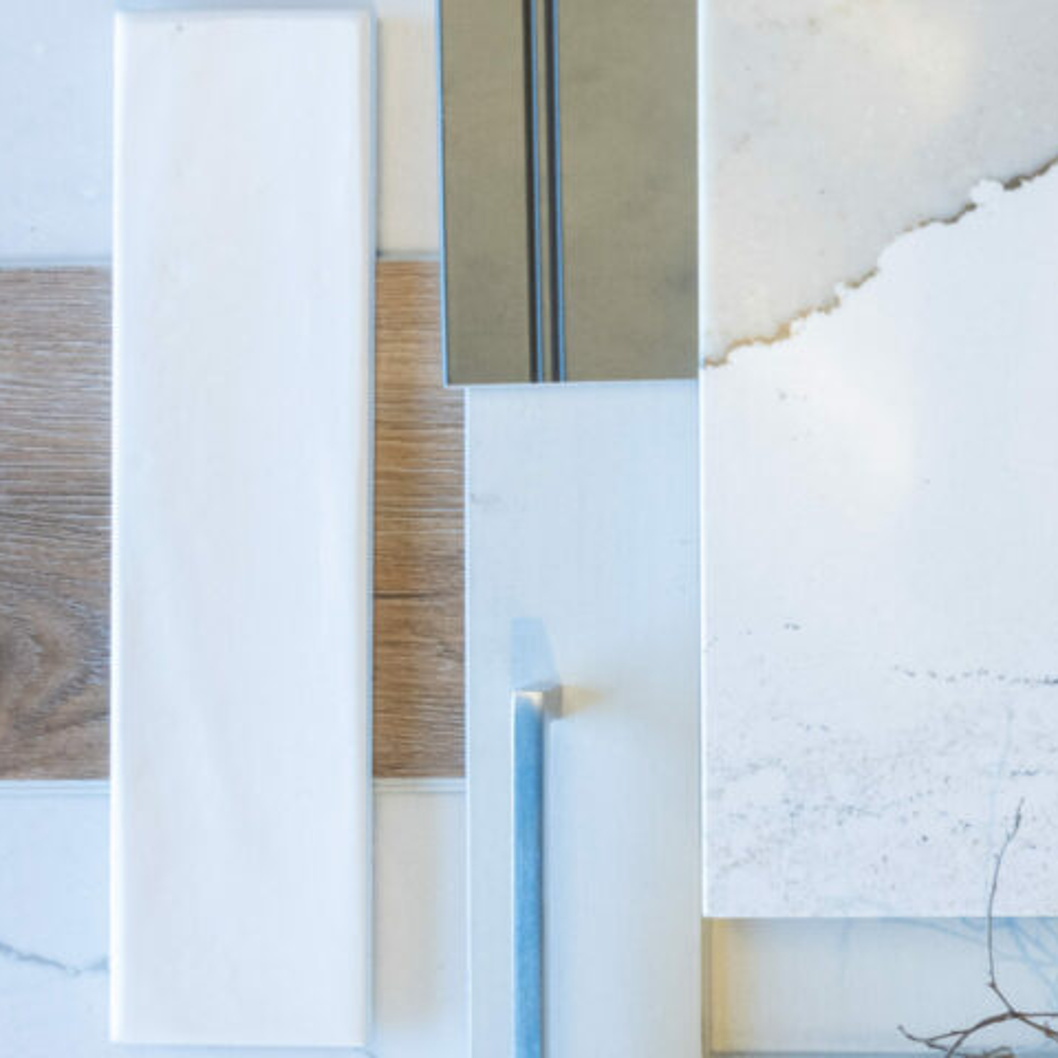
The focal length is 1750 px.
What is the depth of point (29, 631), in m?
0.524
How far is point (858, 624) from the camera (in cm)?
45.0
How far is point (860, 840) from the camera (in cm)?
45.5
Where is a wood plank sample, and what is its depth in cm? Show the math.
Pixel: (415, 532)
Opposite edges: (411, 263), (419, 774)
Size in the image = sqrt((419 - 411)^2 + (774 - 263)^2) = 511 px
Real size ≈ 15.2 cm
Depth = focal length * real size / size in the image = 1750 * 15.2 / 511 = 52.1 cm
